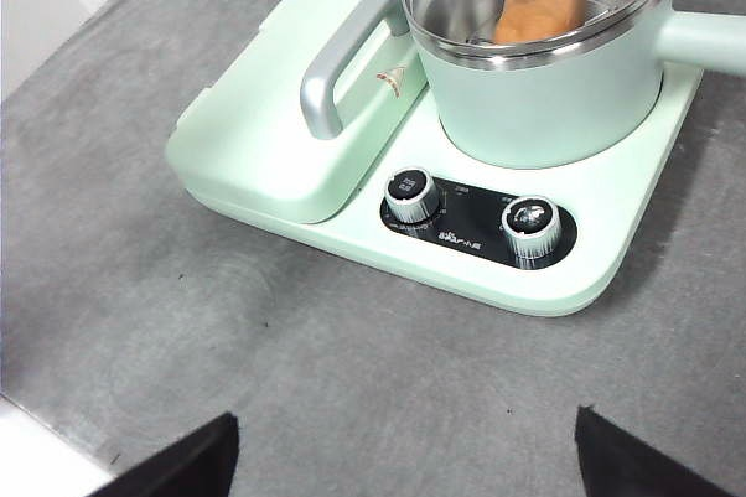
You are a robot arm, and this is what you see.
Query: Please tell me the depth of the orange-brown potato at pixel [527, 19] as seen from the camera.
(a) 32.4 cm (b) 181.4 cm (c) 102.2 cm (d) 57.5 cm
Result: a
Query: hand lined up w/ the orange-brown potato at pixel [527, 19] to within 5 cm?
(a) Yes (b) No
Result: b
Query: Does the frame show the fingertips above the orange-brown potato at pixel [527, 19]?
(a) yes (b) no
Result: b
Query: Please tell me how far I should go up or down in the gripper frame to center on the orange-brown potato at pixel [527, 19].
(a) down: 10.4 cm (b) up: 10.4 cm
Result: b
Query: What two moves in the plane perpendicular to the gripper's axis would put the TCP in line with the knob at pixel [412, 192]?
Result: right: 0.3 cm, up: 0.4 cm
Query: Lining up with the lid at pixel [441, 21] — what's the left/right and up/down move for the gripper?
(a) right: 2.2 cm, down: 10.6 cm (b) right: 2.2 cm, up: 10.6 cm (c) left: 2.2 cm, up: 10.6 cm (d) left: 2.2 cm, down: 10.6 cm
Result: b
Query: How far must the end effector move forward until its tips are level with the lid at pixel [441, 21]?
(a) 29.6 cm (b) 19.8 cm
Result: a
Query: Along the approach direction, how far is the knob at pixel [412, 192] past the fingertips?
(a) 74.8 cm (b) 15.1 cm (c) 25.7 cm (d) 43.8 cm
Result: c
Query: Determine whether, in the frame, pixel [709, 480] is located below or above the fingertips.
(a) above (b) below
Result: b
